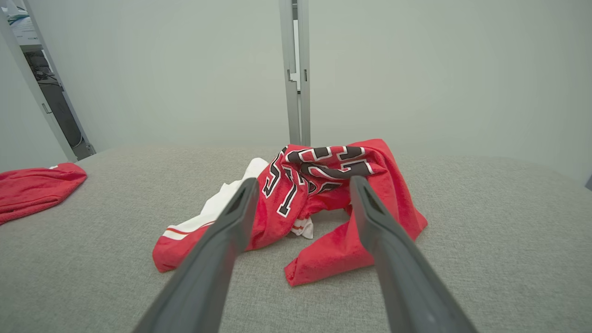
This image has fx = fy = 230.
(1) Guess how far point x=387, y=260 is from the lens. Report lengths in centimetres. Just the number.
Solution: 6.9
(2) Determine whether point x=441, y=93 is located at a distance greater than 40 cm from the camera.
Solution: Yes.
(3) Distance from camera to point x=79, y=94: does it exceed 47 cm?
Solution: Yes.
(4) How far is point x=79, y=94 away from point x=121, y=35 (centimetres)? Just the number.
Solution: 37.4
(5) Between point x=303, y=287 and point x=121, y=35, how much farther out is the latter (centimetres)? Just the number.
Solution: 56.5
(6) What depth would a depth sensor at the camera report for point x=312, y=119 (centimetres)? Just the number.
Solution: 79.4
